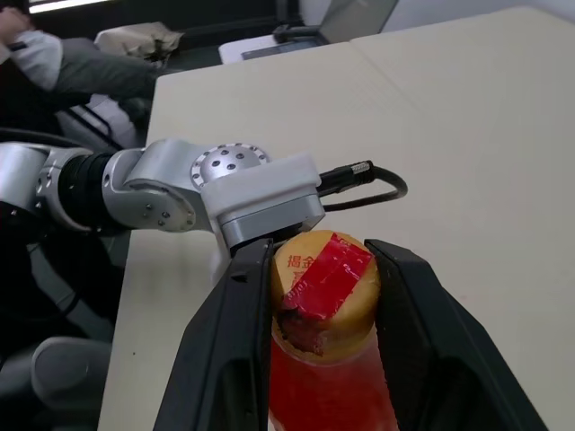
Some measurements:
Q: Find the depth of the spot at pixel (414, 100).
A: 55.4 centimeters
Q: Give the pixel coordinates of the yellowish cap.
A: (323, 285)
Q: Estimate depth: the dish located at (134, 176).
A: The camera can't see the dish from here.
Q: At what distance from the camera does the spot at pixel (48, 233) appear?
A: 27.8 centimeters
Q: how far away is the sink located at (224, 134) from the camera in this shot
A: I can't spot any sink.
